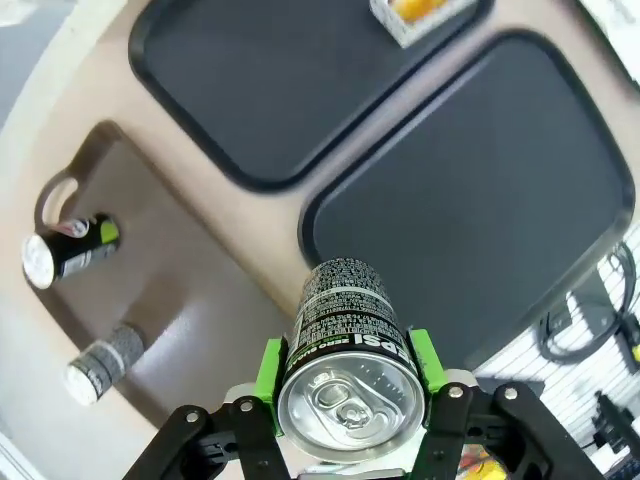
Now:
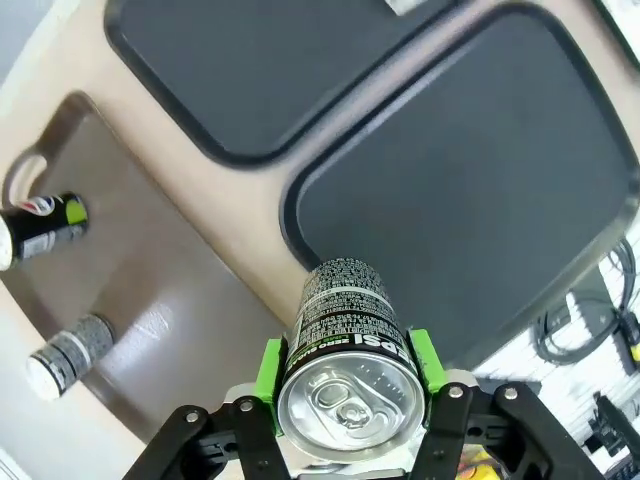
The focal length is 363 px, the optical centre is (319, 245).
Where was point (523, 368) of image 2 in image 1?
[527, 368]
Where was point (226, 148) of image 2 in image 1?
[248, 173]
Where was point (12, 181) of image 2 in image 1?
[45, 202]
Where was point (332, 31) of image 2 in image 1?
[343, 64]
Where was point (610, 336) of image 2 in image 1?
[612, 337]
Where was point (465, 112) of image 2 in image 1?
[466, 137]
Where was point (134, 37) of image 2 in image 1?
[157, 68]
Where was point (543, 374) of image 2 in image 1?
[546, 374]
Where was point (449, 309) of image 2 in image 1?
[453, 316]
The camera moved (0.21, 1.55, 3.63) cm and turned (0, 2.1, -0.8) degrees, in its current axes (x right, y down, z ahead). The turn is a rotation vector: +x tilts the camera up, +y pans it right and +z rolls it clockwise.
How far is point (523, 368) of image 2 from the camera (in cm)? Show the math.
In image 1: (527, 368)
Lens distortion: too large to triangulate
Depth by eye ≈ 52.0 cm
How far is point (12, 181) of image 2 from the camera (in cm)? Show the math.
In image 1: (45, 202)
Lens distortion: too large to triangulate
Depth by eye ≈ 31.1 cm
